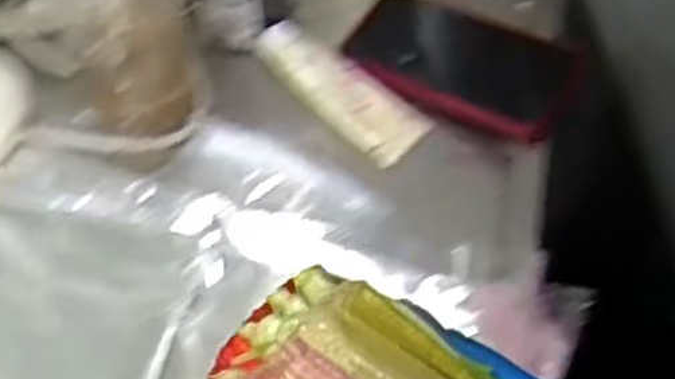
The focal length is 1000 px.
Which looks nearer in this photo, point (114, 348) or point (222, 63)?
point (114, 348)

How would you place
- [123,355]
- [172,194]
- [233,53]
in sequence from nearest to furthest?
[123,355], [172,194], [233,53]

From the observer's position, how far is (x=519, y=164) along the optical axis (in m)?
0.683

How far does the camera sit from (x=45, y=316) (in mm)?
610

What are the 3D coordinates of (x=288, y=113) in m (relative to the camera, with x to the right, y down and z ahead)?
(-0.039, -0.060, 0.790)

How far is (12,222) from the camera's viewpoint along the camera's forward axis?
645 millimetres

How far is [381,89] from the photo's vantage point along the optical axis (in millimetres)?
729

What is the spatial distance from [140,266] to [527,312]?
9.32 inches

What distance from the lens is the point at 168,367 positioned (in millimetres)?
583

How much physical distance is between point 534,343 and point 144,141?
0.307m

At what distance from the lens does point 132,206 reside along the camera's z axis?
0.647m

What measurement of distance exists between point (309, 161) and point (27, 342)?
0.719 feet

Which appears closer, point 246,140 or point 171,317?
point 171,317

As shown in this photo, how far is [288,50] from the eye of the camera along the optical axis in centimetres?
73.2

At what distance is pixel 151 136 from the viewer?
72.7 cm

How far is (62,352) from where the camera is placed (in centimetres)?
59.6

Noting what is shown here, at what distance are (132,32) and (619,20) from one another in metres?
0.428

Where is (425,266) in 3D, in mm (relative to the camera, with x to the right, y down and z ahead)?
(55, 49, 631)

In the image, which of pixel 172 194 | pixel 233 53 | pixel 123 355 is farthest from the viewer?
pixel 233 53

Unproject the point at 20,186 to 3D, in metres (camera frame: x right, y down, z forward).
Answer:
(-0.211, -0.002, 0.662)

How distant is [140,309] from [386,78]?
0.252 meters

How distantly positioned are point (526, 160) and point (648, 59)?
0.260 m

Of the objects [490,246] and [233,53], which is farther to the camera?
[233,53]
